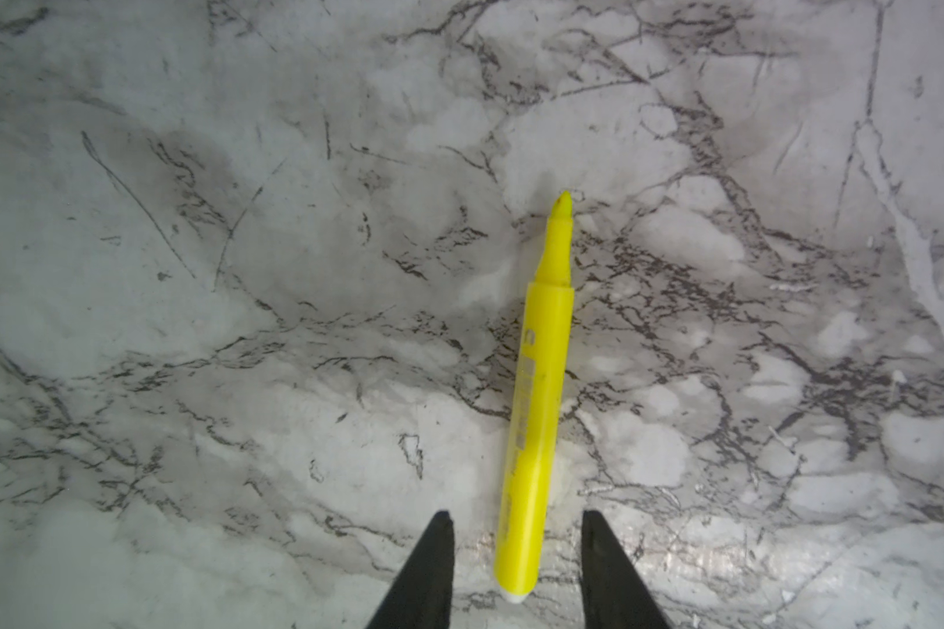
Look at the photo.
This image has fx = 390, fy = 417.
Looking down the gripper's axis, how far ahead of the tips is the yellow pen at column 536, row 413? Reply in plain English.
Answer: The yellow pen at column 536, row 413: 3.0 cm.
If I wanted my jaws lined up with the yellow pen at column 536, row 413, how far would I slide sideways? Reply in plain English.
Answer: It comes to 0.7 cm right.
